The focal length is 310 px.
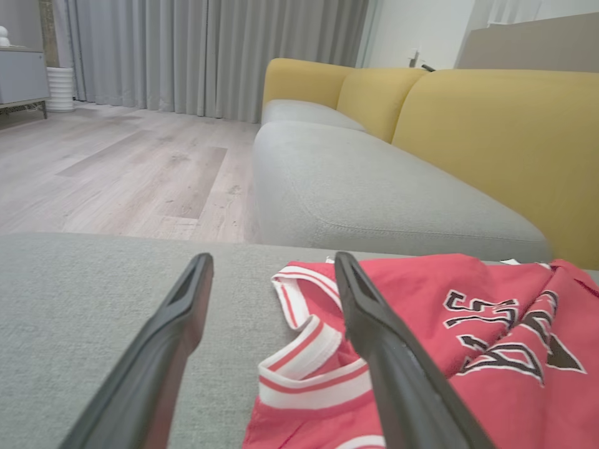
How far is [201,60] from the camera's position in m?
3.121

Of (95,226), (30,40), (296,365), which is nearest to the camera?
(296,365)

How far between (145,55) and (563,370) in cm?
379.1

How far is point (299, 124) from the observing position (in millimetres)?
1324

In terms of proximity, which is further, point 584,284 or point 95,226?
point 95,226

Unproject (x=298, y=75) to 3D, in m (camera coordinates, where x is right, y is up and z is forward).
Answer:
(-0.013, 1.241, 2.590)

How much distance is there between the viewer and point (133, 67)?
3.045 m

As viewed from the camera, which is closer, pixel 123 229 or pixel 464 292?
pixel 464 292

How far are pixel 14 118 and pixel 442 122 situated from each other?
283.6cm

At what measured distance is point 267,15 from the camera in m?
3.052

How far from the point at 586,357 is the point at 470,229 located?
0.386 metres

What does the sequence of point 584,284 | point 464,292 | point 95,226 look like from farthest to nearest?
1. point 95,226
2. point 584,284
3. point 464,292

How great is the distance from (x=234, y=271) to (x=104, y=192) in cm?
123.3

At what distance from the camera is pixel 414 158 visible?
1.072m

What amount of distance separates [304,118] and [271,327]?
5.285 ft

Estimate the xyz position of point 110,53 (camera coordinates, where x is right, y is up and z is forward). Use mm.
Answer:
(-1933, 1755, 2962)

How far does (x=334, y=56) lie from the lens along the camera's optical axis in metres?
3.305

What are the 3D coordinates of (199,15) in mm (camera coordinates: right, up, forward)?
(-980, 2069, 2959)

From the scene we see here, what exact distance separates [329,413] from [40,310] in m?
0.220

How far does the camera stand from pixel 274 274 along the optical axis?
0.980 feet

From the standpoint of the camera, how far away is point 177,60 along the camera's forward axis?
3086 millimetres

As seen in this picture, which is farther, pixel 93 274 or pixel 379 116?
pixel 379 116

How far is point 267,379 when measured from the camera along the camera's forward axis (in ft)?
0.519
